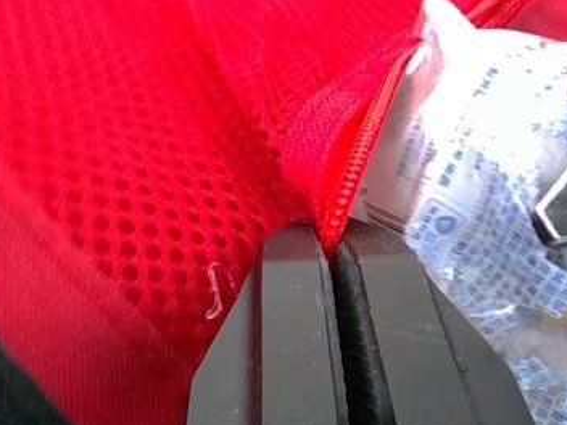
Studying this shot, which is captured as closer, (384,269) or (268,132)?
(384,269)

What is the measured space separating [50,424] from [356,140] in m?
0.060

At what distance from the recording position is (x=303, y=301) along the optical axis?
71 mm

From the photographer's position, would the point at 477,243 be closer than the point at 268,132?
Yes

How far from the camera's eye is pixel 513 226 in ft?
0.304

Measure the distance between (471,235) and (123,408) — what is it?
0.055m

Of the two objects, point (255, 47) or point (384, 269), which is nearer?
point (384, 269)

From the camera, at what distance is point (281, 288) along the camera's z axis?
2.89 inches

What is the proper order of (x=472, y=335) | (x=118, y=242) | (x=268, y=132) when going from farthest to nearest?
1. (x=268, y=132)
2. (x=118, y=242)
3. (x=472, y=335)

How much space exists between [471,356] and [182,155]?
0.062 meters

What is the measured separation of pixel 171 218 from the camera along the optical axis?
101 mm

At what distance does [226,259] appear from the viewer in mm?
100

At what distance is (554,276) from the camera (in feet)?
0.310

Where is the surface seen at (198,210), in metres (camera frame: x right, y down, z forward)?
(-0.014, 0.000, 0.103)

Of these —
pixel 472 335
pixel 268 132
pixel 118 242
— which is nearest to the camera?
pixel 472 335

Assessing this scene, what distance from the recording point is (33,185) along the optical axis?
0.301ft

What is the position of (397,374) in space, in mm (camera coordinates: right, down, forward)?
(11, 16, 63)

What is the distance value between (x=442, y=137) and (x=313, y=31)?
5.9 cm

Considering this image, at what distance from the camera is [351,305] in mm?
78

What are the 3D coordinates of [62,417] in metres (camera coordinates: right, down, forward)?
(-0.027, 0.025, 0.078)

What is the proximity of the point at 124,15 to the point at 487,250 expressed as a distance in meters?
0.088

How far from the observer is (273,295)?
0.237ft

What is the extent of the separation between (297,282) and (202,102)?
5.8 centimetres
